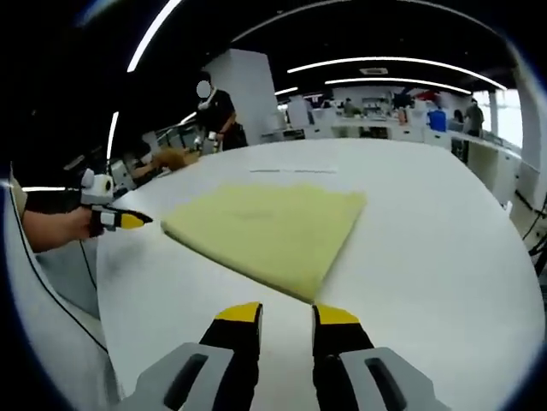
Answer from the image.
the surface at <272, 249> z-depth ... 9 in
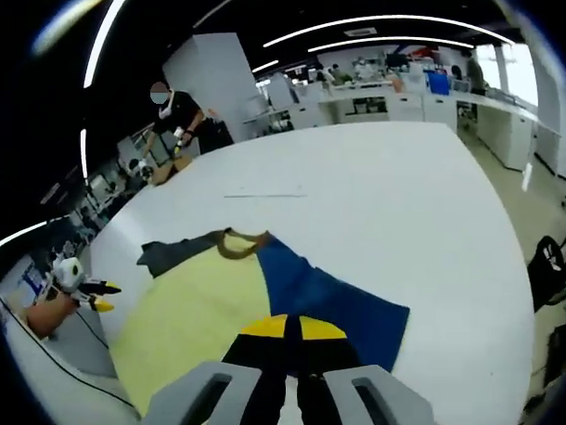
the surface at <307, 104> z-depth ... 80 in
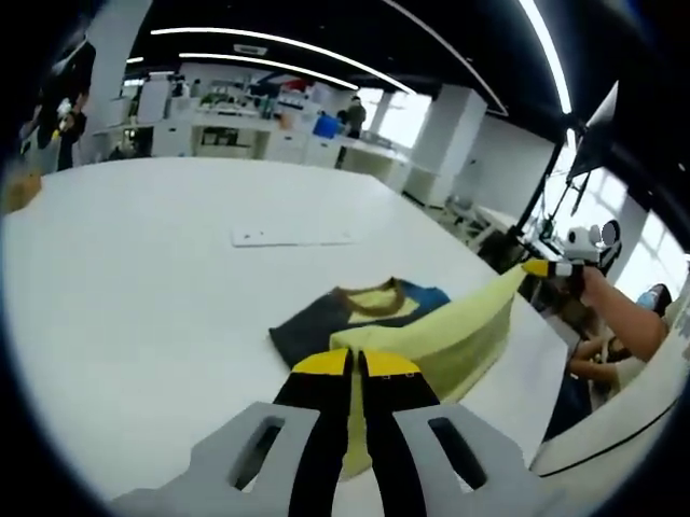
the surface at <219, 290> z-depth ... 11 in
